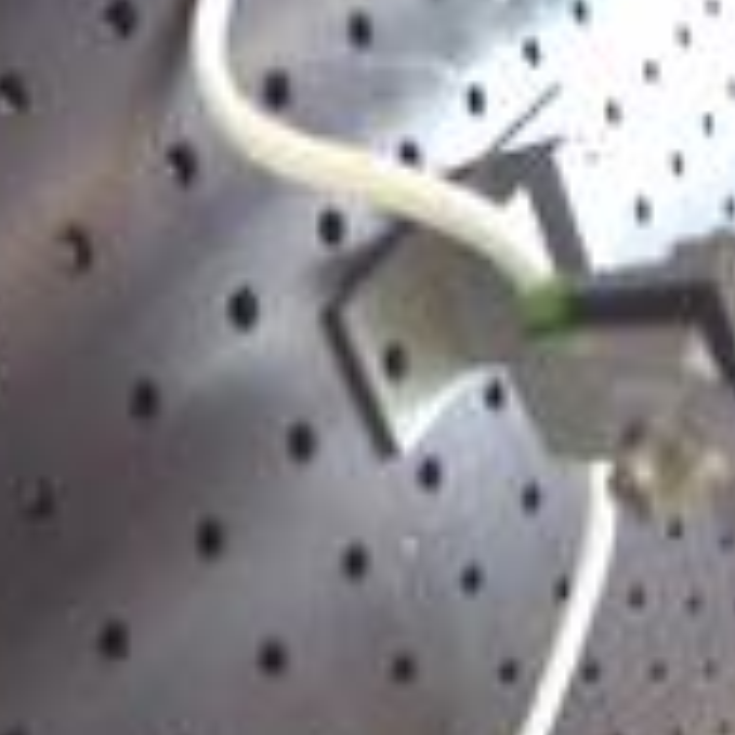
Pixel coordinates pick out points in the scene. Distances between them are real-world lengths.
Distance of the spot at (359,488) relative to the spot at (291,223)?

5 cm

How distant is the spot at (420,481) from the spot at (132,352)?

8 cm

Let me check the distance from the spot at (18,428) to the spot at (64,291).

2 cm

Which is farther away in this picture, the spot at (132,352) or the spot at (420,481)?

The spot at (420,481)

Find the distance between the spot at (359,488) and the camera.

17 cm

